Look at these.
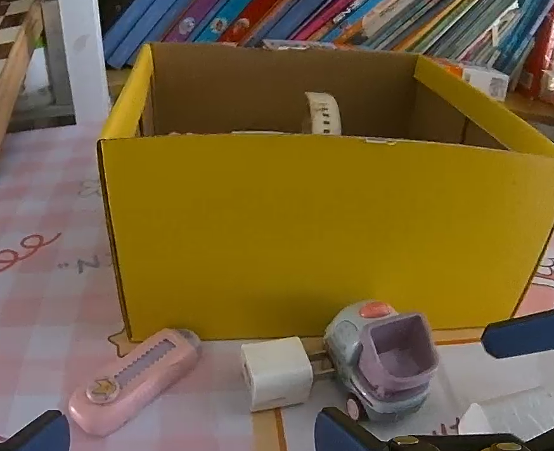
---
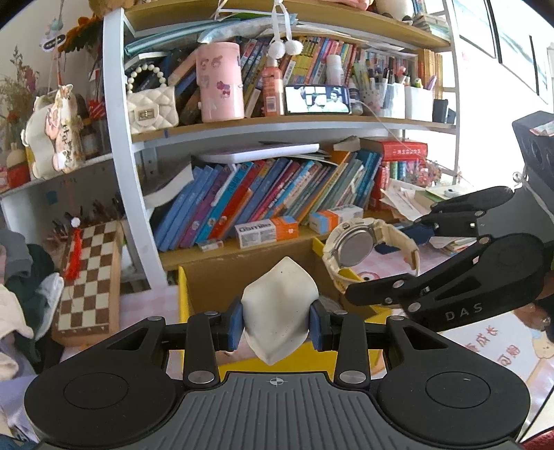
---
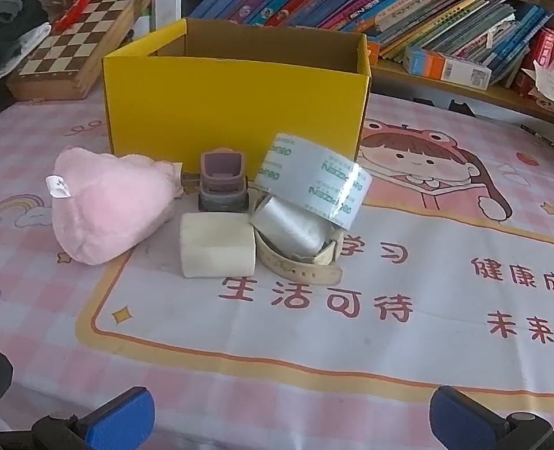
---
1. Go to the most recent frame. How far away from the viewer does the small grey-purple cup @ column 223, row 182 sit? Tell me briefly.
34.2 cm.
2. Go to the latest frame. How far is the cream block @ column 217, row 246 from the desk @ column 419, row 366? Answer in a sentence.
It's about 15.5 cm.
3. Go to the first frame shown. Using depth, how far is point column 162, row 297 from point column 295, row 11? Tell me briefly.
roughly 46.5 cm
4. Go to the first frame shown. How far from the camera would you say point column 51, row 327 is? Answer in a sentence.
Its depth is about 24.7 cm.
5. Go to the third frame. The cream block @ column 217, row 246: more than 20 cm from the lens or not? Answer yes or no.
yes
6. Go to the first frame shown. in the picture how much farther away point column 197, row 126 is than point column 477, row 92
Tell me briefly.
Around 8.9 cm, I think.
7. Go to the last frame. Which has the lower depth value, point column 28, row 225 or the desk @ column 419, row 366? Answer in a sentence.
The desk @ column 419, row 366 sits closer.
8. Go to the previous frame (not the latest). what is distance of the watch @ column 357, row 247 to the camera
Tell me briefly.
Looks like 20.9 cm.
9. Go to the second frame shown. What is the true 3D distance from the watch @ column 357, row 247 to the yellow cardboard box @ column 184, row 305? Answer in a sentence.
It comes to 23.1 cm.
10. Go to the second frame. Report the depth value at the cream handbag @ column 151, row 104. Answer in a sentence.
It's 40.2 cm away.
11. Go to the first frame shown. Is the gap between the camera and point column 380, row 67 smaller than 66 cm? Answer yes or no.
yes
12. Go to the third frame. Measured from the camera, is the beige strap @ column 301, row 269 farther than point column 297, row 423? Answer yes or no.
yes
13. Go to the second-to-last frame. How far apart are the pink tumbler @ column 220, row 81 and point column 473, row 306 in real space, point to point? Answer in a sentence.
The distance is about 49.1 cm.
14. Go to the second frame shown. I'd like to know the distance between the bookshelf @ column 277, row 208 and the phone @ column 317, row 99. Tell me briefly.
Somewhere around 28.5 cm.
